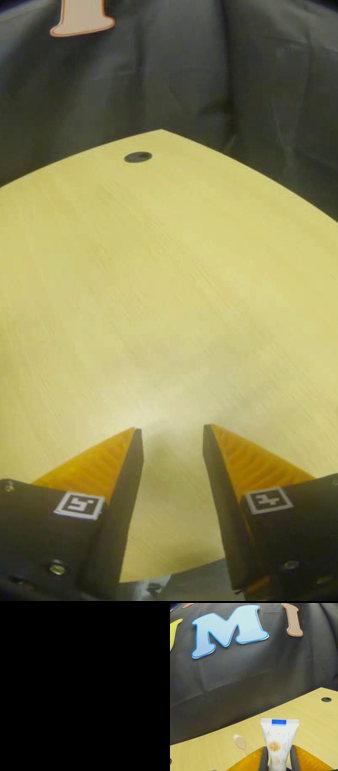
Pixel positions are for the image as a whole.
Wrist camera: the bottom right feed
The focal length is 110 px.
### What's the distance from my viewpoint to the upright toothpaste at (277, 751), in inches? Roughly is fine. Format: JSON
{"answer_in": 4}

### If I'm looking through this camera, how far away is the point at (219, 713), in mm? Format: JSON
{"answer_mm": 518}

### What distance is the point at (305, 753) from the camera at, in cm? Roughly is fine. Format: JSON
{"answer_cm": 9}

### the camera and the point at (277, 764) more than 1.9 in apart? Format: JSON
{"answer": true}

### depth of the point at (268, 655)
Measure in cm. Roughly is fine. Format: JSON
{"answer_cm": 55}

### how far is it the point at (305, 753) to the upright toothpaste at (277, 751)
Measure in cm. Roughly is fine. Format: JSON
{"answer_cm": 3}

